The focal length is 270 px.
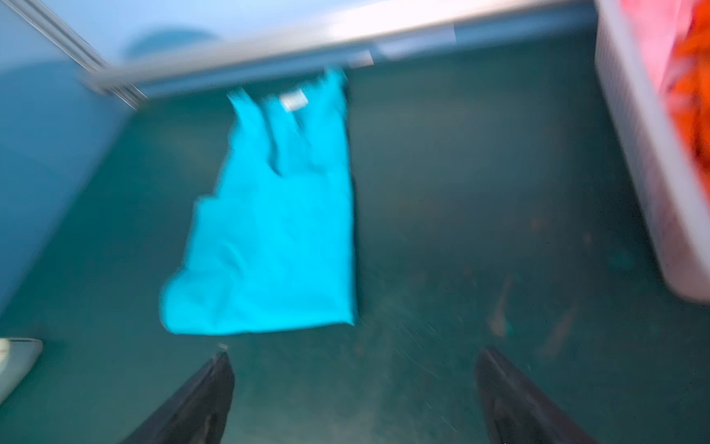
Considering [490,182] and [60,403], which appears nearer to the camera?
[490,182]

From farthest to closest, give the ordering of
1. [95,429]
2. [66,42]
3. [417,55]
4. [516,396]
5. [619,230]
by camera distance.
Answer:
[66,42] > [417,55] > [95,429] > [619,230] > [516,396]

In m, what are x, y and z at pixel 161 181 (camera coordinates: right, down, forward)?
(-0.357, -0.070, 0.492)

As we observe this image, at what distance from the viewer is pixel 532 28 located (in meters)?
0.382

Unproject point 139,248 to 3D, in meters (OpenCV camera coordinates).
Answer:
(-0.349, 0.040, 0.435)

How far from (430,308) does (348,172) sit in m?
0.192

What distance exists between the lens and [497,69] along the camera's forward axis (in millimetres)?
381

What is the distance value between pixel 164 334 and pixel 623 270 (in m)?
0.508

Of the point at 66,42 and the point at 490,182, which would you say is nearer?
the point at 490,182

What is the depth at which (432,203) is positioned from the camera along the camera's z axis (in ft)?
1.073

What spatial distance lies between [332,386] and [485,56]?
0.451 m

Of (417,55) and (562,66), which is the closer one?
(562,66)

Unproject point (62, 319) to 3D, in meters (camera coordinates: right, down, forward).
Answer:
(-0.455, 0.142, 0.418)

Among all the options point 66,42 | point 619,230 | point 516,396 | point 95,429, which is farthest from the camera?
point 66,42

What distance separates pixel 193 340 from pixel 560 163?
1.546 ft

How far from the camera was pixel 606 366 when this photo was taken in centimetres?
22.8

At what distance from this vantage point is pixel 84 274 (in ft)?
1.466

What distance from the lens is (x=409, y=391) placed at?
256mm

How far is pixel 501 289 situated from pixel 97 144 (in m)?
0.821

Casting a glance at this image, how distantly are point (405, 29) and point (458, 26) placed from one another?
0.080 meters

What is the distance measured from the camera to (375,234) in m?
0.331

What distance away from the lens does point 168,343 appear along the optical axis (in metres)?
0.349

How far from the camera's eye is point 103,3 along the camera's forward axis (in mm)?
483
